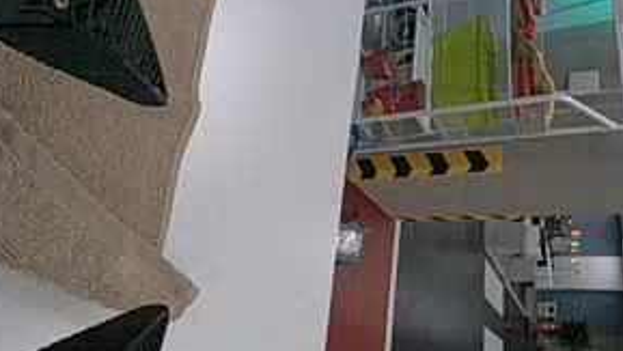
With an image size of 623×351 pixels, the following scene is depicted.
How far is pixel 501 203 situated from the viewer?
2542 mm

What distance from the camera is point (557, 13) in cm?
220.0

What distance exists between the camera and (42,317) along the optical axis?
276mm

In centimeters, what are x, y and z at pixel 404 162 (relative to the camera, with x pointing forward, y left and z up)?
(234.2, -47.0, 6.3)

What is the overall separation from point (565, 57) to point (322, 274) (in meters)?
2.119

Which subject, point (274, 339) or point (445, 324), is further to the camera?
point (445, 324)

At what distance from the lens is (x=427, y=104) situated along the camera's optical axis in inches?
61.43

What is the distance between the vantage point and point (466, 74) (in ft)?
5.192

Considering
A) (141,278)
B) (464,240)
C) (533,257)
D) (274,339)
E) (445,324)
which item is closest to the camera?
(141,278)

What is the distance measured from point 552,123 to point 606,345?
12.909m

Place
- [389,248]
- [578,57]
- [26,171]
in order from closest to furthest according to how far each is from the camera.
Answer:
[26,171] < [578,57] < [389,248]

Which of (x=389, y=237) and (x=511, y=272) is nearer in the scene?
(x=389, y=237)

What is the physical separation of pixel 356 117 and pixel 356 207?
93.2cm

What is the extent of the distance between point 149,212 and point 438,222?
4.121 meters

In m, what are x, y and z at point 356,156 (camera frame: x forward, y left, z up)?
(2.455, -0.241, 0.098)

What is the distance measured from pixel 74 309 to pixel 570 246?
1232.9cm

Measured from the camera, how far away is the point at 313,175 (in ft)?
1.806

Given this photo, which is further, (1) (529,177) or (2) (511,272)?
(2) (511,272)

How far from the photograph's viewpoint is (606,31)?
2115mm

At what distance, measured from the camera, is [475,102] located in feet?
5.002

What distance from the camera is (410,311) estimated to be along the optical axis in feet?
11.120

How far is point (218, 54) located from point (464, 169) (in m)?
1.972

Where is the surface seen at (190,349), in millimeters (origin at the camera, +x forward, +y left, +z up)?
(367, 94, -138)
